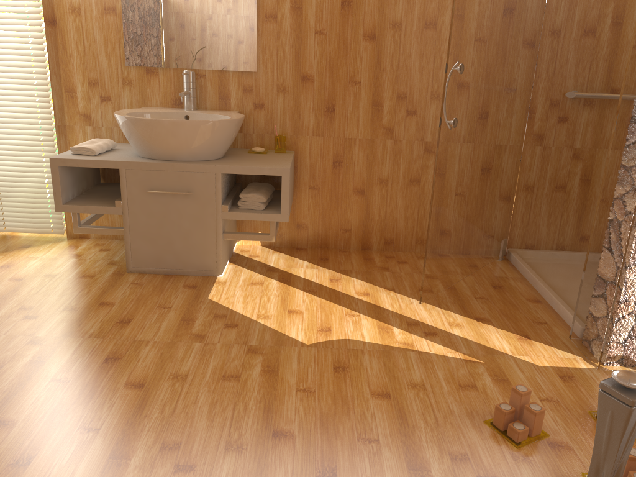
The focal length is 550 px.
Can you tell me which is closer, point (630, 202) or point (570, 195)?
point (630, 202)

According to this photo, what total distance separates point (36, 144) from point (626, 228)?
9.62ft

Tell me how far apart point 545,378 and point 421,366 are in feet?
1.47

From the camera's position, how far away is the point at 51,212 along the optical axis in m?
3.20

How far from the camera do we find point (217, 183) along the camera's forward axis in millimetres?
2632

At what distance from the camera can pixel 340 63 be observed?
2.93 meters

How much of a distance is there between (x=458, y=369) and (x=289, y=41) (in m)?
1.87

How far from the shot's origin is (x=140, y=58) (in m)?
2.92

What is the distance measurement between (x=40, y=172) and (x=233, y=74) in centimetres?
124

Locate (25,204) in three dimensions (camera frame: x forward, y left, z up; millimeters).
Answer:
(3198, 1700, 200)

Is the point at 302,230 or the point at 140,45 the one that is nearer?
the point at 140,45

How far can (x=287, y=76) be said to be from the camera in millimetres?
2952

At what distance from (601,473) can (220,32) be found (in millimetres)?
2571

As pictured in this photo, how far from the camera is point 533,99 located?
118 inches

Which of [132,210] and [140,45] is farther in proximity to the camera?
[140,45]

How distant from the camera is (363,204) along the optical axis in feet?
10.4

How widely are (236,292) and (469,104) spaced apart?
53.7 inches

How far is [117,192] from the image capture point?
2945 mm

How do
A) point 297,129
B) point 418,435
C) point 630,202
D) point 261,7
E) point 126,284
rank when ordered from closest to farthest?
point 418,435 < point 630,202 < point 126,284 < point 261,7 < point 297,129

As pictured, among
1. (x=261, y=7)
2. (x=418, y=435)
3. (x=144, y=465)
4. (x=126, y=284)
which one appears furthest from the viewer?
(x=261, y=7)

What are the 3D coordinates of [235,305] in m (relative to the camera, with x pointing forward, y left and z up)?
(2.48, 0.37, -0.30)

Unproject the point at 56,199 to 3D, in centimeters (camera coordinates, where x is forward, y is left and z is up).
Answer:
(266, 126, 19)

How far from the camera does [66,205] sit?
8.76ft
